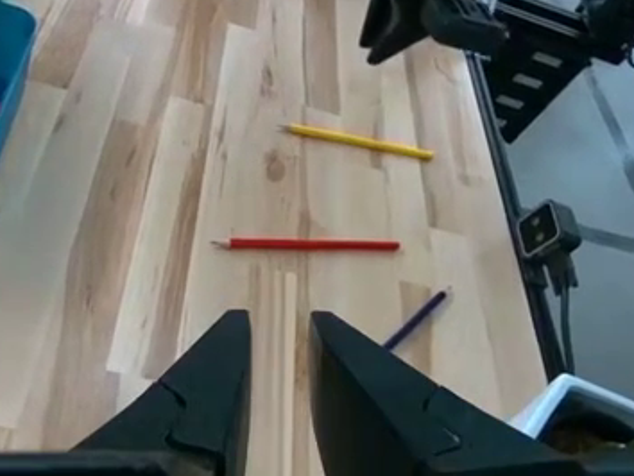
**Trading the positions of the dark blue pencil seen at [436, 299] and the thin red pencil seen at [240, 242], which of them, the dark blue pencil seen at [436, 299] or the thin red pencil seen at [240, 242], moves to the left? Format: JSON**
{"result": "the dark blue pencil"}

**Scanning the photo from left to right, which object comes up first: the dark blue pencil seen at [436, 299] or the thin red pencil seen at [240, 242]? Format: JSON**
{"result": "the thin red pencil"}

